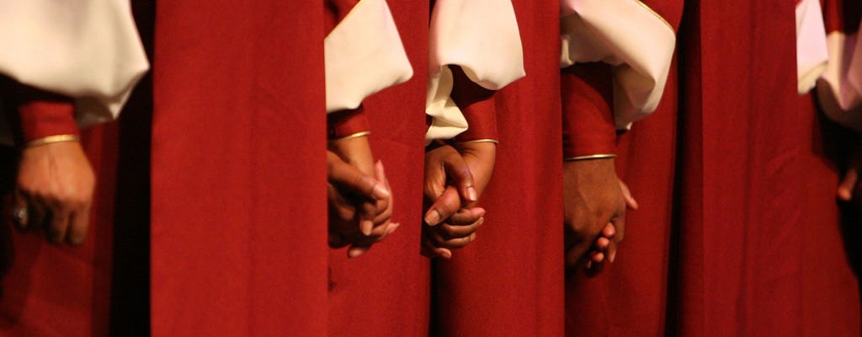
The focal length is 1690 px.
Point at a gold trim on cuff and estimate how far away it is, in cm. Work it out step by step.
Pixel: (590, 157)
Endpoints: (563, 159), (615, 155)
Span in the image = sqrt((615 - 563)**2 + (159 - 155)**2) = 52 px
Actual span ~ 7.0 cm
Depth = focal length * actual span / span in the image = 1690 * 7.0 / 52 = 227.5 cm
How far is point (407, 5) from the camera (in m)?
1.936
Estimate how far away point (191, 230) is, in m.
1.641
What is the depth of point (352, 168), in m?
1.792
